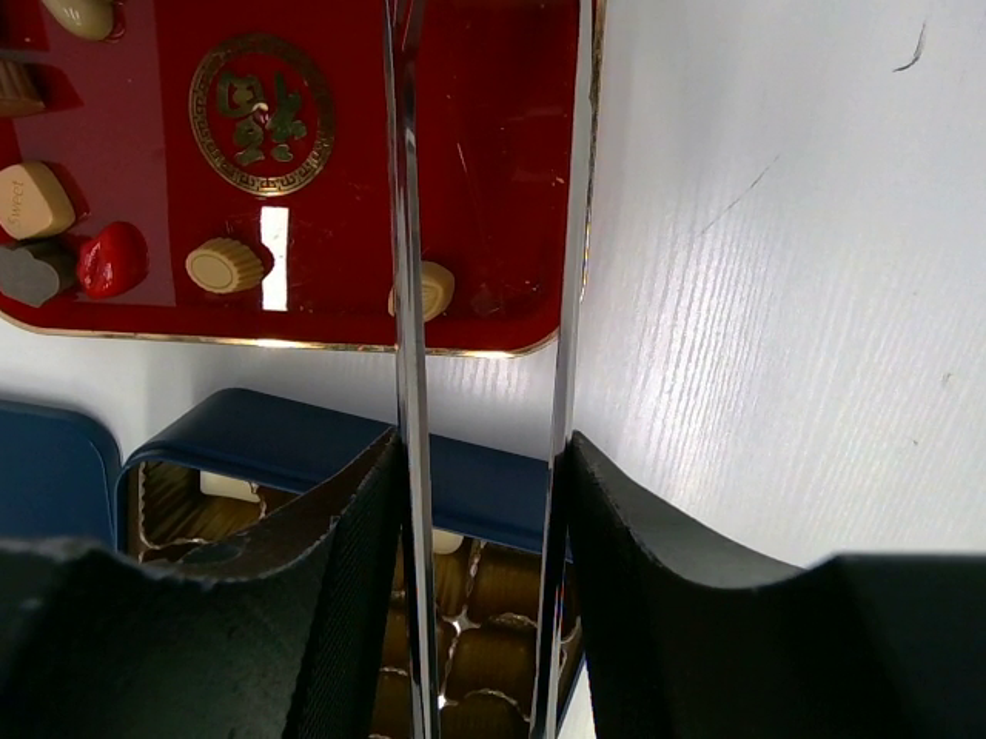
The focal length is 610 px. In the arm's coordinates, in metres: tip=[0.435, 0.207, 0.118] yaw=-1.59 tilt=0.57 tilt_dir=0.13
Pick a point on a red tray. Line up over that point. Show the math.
Red tray: at (128, 137)
Spot straight below the gripper: (509, 351)
Gap right in the image ≈ -0.146 m
Gap up in the image ≈ 0.076 m
Image right, in the arm's axes = (cos(yaw), sin(yaw)) = (cos(-1.59), sin(-1.59)) = (-0.019, -1.000)
Image up, in the arm's axes = (-sin(yaw), cos(yaw)) = (1.000, -0.019)
Move = gap right * image right + gap up * image up = -0.146 * (-0.019, -1.000) + 0.076 * (1.000, -0.019) = (0.079, 0.145) m
Target = tip + move = (0.435, 0.207) + (0.079, 0.145) = (0.514, 0.352) m
Distance to move = sqrt(0.079^2 + 0.145^2) = 0.165 m
Lined up already (within 0.02 m)? 0.165 >= 0.02, so no
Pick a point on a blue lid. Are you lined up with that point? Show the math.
Blue lid: at (59, 458)
Spot straight below the gripper: (509, 351)
Gap right in the image ≈ -0.213 m
Gap up in the image ≈ -0.063 m
Image right, in the arm's axes = (cos(yaw), sin(yaw)) = (cos(-1.59), sin(-1.59)) = (-0.019, -1.000)
Image up, in the arm's axes = (-sin(yaw), cos(yaw)) = (1.000, -0.019)
Move = gap right * image right + gap up * image up = -0.213 * (-0.019, -1.000) + (-0.063) * (1.000, -0.019) = (-0.059, 0.214) m
Target = tip + move = (0.435, 0.207) + (-0.059, 0.214) = (0.376, 0.421) m
Distance to move = sqrt((-0.059)^2 + 0.214^2) = 0.222 m
Lined up (within 0.02 m)? 0.222 >= 0.02, so no
